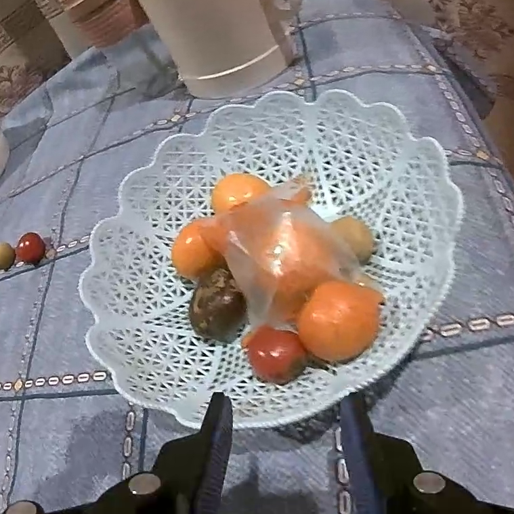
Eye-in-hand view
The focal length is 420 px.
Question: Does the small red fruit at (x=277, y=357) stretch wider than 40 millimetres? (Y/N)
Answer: N.

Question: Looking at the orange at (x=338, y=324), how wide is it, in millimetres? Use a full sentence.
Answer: To grasp the orange at (x=338, y=324), the gripper must open about 37 millimetres.

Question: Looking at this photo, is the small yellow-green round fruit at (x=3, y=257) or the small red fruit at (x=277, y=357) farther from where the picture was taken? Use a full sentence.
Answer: Measured from the camera, the farther of the small yellow-green round fruit at (x=3, y=257) and the small red fruit at (x=277, y=357) is the small yellow-green round fruit.

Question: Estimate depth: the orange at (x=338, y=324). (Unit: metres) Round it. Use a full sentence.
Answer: In this image, the depth of the orange at (x=338, y=324) is roughly 0.18 metres.

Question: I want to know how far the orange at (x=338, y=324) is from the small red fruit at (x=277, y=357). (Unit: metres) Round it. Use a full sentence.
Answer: Between the orange at (x=338, y=324) and the small red fruit at (x=277, y=357), the distance is 0.04 metres.

